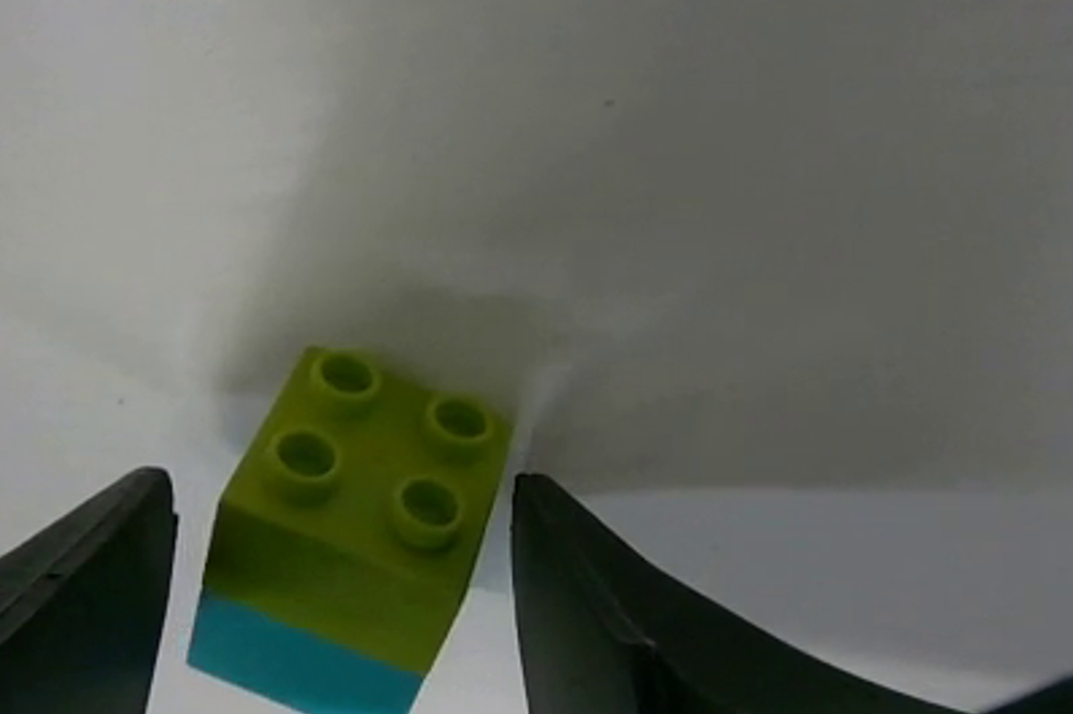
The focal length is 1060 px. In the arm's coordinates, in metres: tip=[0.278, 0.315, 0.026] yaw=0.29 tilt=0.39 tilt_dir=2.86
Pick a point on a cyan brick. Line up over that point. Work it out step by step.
Cyan brick: at (297, 664)
Where the gripper would land: (338, 497)
Error right in the picture ≈ 0.002 m
Error up in the picture ≈ -0.011 m
Picture right, in the arm's axes = (cos(yaw), sin(yaw)) = (cos(0.29), sin(0.29)) = (0.958, 0.286)
Picture up, in the arm's axes = (-sin(yaw), cos(yaw)) = (-0.286, 0.958)
Move = error right * picture right + error up * picture up = 0.002 * (0.958, 0.286) + (-0.011) * (-0.286, 0.958) = (0.005, -0.010) m
New position = tip + move = (0.278, 0.315) + (0.005, -0.010) = (0.283, 0.305) m
Distance to move = sqrt(0.005^2 + (-0.010)^2) = 0.011 m
Lined up before moving (within 0.02 m)? 0.011 < 0.02, so yes
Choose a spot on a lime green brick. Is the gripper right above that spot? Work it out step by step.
Lime green brick: at (357, 478)
Where the gripper would land: (338, 497)
Error right in the picture ≈ 0.006 m
Error up in the picture ≈ 0.015 m
Picture right, in the arm's axes = (cos(yaw), sin(yaw)) = (cos(0.29), sin(0.29)) = (0.958, 0.286)
Picture up, in the arm's axes = (-sin(yaw), cos(yaw)) = (-0.286, 0.958)
Move = error right * picture right + error up * picture up = 0.006 * (0.958, 0.286) + 0.015 * (-0.286, 0.958) = (0.001, 0.016) m
New position = tip + move = (0.278, 0.315) + (0.001, 0.016) = (0.279, 0.331) m
Distance to move = sqrt(0.001^2 + 0.016^2) = 0.016 m
Lined up (within 0.02 m)? 0.016 < 0.02, so yes
